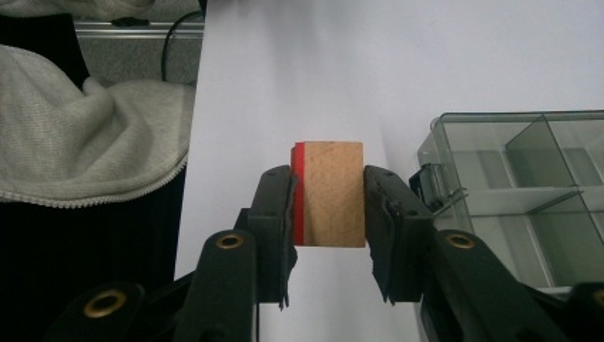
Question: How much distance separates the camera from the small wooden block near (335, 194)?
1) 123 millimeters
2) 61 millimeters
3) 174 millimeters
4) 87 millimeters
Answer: 4

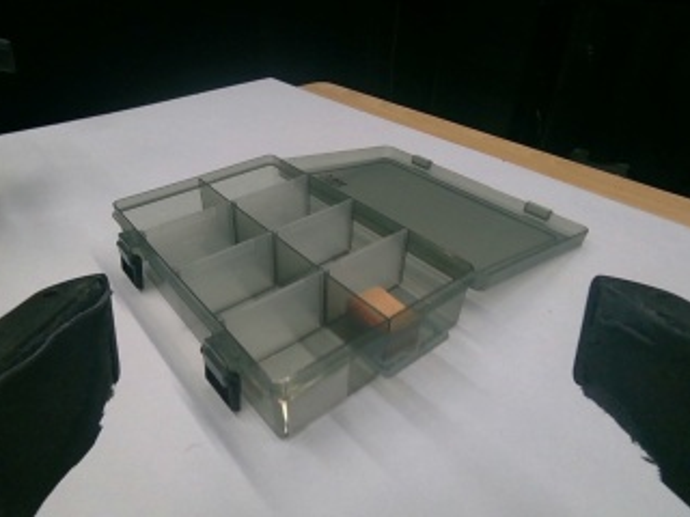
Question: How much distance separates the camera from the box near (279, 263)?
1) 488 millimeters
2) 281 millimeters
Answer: 2

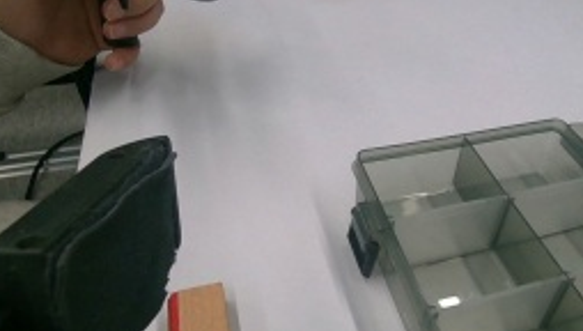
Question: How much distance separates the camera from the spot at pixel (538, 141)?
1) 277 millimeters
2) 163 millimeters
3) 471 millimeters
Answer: 1

